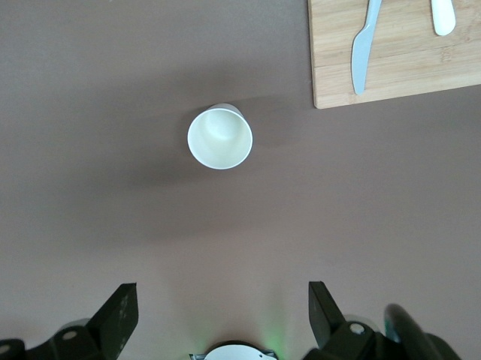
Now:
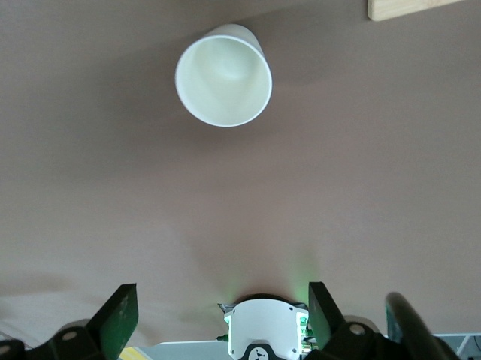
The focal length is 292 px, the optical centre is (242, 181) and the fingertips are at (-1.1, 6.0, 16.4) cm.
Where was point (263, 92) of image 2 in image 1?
[246, 147]
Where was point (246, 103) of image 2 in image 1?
[233, 154]
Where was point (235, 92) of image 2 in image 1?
[224, 147]
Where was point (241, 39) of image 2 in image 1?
[234, 112]
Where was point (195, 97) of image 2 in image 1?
[197, 147]
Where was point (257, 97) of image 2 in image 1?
[241, 150]
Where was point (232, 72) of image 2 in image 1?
[223, 135]
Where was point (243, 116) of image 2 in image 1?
[230, 163]
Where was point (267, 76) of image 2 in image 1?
[249, 137]
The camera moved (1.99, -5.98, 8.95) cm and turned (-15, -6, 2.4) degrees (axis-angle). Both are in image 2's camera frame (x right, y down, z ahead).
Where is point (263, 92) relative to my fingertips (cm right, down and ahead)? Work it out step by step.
In image 1: (246, 147)
Lens distortion: small
With the camera's turn undone = (246, 147) rotated by (15, 6, -2.4) degrees = (275, 64)
Shift in y = 64 - 92 = -28 px
Pixels from centre = 64 - 181 = -117 px
Depth = (focal length · move down - pixels from centre · move ahead) / shift = (292 · (-5.98) - (-117) · 8.95) / (-28) = (-1746.16 - (-1047.15)) / (-28) = -699.01 / (-28) = 25.0 cm
Right of the camera = (x - centre x) · depth / focal length = (263 - 242) · 25.0 / 292 = 1.8 cm
Down from the camera = (y - centre y) · depth / focal length = (92 - 181) · 25.0 / 292 = -7.6 cm
Offset = (right, down, depth) - fingertips = (1.8, -7.6, 25.0) - (-1.1, 6.0, 16.4) = (2.9, -13.6, 8.6) cm
Between the fingers? no
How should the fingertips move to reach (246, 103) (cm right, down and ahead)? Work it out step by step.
In image 1: (233, 154)
Lens distortion: small
With the camera's turn undone = (233, 154) rotated by (15, 6, -2.4) degrees = (261, 73)
Shift in y = 73 - 103 = -30 px
Pixels from centre = 73 - 181 = -108 px
Depth = (focal length · move down - pixels from centre · move ahead) / shift = (292 · (-5.98) - (-108) · 8.95) / (-30) = (-1746.16 - (-966.6)) / (-30) = -779.56 / (-30) = 26.0 cm
Right of the camera = (x - centre x) · depth / focal length = (246 - 242) · 26.0 / 292 = 0.4 cm
Down from the camera = (y - centre y) · depth / focal length = (103 - 181) · 26.0 / 292 = -6.9 cm
Offset = (right, down, depth) - fingertips = (0.4, -6.9, 26.0) - (-1.1, 6.0, 16.4) = (1.5, -12.9, 9.6) cm
Between the fingers? no
